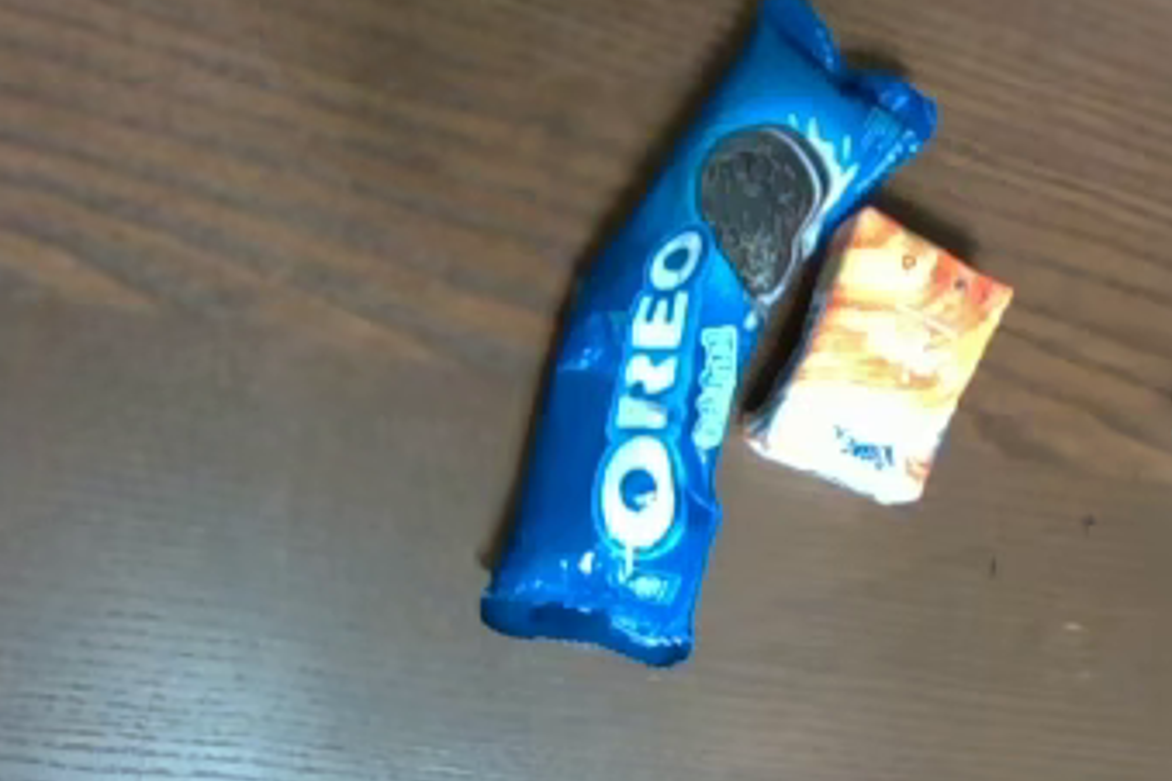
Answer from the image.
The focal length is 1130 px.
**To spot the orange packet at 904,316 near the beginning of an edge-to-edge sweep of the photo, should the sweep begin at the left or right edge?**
right

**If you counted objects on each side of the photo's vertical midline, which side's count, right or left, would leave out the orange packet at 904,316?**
left

